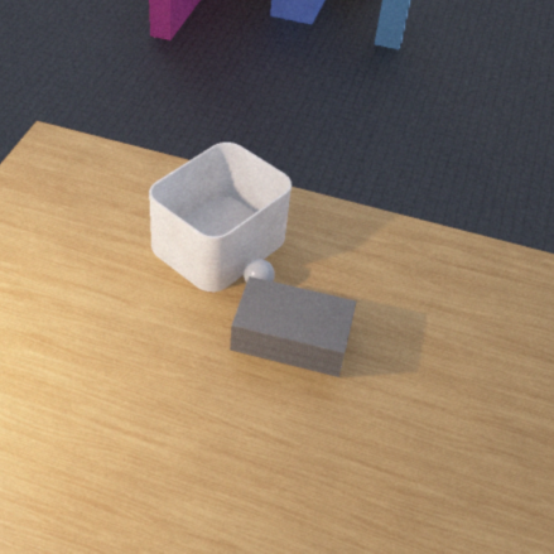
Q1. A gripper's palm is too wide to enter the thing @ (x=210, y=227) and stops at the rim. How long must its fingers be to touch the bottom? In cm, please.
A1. 9.8

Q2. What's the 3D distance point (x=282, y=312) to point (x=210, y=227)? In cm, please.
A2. 21.5

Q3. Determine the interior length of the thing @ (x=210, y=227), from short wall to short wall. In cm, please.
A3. 15.5

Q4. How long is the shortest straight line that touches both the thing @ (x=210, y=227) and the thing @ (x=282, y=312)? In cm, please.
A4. 3.5

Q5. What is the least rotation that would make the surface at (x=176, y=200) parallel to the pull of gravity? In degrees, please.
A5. 0

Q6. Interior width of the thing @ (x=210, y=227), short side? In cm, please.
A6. 12.8

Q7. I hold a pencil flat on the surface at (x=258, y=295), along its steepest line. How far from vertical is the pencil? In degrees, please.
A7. 90

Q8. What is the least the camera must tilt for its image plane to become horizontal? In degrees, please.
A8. 42

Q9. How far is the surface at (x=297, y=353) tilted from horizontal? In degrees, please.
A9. 90

